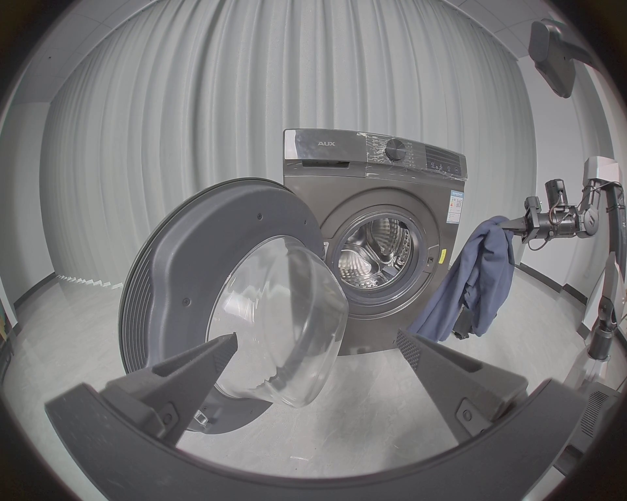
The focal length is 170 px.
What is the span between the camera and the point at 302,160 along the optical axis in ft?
1.29

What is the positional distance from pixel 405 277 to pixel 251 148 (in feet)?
3.16

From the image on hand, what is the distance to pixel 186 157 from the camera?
2.456 feet

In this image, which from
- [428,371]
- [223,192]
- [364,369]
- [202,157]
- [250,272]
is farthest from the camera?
[202,157]

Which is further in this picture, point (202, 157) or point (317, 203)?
point (202, 157)

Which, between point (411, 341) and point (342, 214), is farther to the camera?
point (342, 214)

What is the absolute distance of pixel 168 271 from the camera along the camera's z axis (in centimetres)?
11.5

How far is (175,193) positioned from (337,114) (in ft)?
3.50

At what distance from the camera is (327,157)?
15.39 inches

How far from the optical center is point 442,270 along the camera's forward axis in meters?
0.54

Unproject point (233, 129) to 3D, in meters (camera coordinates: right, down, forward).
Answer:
(-0.433, -0.658, 0.748)

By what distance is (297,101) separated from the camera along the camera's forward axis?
0.73 m

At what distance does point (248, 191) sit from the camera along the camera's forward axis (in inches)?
7.33

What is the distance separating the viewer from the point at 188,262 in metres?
0.13

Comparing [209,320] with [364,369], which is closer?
[209,320]

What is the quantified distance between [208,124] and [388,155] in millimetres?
957

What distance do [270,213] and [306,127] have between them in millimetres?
836

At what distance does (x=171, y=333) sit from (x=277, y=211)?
0.20 m

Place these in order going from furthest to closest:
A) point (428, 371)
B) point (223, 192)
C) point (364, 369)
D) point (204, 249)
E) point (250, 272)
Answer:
point (364, 369) > point (250, 272) > point (223, 192) > point (204, 249) > point (428, 371)

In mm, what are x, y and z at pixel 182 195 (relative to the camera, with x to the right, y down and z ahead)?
(-780, -328, 832)

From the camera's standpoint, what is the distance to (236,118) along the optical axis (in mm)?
727

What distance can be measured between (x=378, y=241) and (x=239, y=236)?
741 millimetres

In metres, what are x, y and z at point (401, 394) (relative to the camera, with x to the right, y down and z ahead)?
(0.338, 0.555, 0.478)
